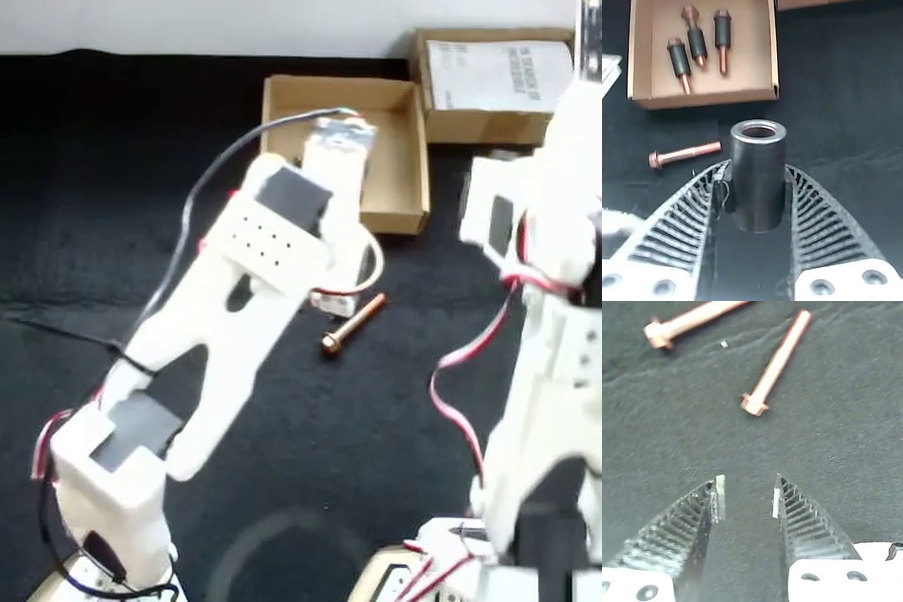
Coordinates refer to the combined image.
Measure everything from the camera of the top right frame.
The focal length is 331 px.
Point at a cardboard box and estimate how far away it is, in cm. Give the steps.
Pixel: (706, 98)
Opposite edges: (629, 34), (775, 29)
Size in the image = √((775 − 629)² + (34 − 29)²) = 146 px
Real size ≈ 16.0 cm
Depth = focal length × real size / size in the image = 331 × 16.0 / 146 = 36.3 cm
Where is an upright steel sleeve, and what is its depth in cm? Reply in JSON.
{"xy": [757, 161], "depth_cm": 11.0}
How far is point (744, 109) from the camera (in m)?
0.374
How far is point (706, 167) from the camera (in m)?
0.360
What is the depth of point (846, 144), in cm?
35.0
